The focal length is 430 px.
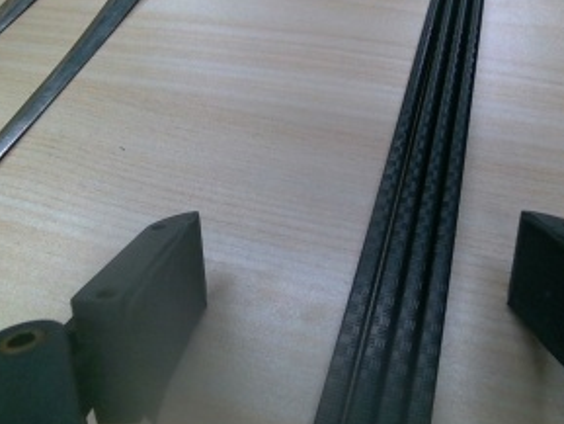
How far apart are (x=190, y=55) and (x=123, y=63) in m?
0.023

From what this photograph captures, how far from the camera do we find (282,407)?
9.5 cm

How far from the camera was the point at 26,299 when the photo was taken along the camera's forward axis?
113 millimetres

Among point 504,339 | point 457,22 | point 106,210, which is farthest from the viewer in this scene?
point 457,22

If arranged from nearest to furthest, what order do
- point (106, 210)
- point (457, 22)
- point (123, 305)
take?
point (123, 305)
point (106, 210)
point (457, 22)

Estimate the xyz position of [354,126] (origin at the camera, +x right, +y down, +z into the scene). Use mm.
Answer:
(23, -27, 131)

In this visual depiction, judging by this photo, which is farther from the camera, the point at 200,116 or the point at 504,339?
the point at 200,116

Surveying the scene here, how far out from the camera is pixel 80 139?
138mm

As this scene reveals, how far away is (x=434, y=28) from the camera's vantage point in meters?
0.148

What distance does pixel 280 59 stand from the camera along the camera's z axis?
14.8cm

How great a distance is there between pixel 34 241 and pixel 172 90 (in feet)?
0.204

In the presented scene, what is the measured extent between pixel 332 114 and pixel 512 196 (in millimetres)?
59

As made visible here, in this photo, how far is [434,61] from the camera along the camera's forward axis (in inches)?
5.54

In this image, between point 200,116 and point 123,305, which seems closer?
point 123,305

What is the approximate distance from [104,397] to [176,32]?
13.5cm

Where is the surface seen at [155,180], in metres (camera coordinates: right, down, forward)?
(-0.037, -0.009, 0.128)

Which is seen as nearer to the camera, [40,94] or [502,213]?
[502,213]

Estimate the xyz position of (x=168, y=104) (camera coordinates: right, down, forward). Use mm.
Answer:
(-37, -35, 142)

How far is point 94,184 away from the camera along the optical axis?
0.129 m

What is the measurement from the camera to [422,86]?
135 mm

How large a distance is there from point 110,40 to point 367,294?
0.131m

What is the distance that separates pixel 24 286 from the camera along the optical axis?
115 millimetres
